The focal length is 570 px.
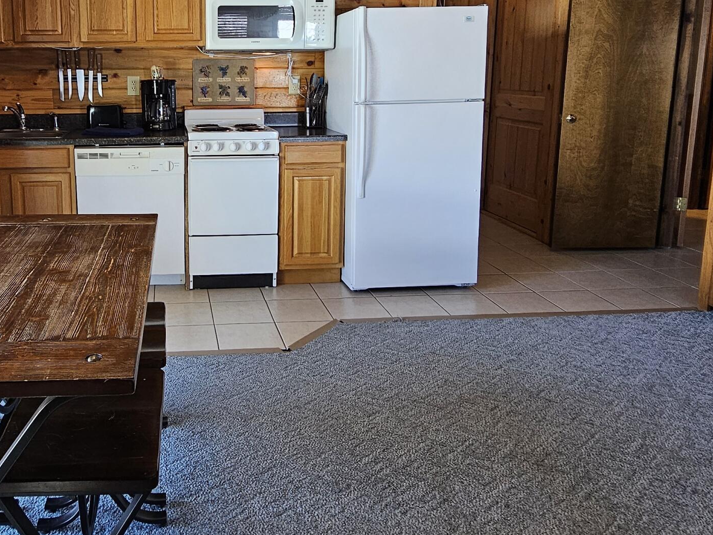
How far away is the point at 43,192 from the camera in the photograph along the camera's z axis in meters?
2.92

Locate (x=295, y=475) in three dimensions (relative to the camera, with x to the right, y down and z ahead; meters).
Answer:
(-0.23, 0.64, 1.96)

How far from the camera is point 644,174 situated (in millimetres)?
4564

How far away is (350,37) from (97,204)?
1.75 metres

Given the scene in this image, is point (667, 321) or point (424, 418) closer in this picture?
point (424, 418)

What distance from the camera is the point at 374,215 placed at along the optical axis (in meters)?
3.39

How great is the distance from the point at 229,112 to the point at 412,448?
2.34 m

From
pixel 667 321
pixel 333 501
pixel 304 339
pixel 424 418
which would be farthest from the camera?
pixel 667 321

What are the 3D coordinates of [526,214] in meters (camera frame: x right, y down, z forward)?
(1.24, -0.48, 4.98)

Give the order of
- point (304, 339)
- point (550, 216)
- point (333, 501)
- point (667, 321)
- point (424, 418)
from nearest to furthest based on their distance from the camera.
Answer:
point (333, 501) < point (424, 418) < point (304, 339) < point (667, 321) < point (550, 216)

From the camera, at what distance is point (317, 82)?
3.64 m

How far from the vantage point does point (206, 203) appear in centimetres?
319

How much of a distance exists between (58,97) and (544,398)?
313cm

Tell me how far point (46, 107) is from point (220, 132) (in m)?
1.27

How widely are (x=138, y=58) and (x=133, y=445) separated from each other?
2.92 meters

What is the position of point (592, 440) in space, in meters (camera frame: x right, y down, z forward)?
(0.75, 0.55, 2.38)

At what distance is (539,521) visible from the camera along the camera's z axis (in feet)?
6.41

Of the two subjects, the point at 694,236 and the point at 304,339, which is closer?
the point at 304,339

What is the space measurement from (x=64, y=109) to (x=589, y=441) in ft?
10.6

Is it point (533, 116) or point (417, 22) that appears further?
point (533, 116)

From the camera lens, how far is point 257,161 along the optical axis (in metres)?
3.19

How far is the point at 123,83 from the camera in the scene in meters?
3.39

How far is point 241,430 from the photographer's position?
2.13 m
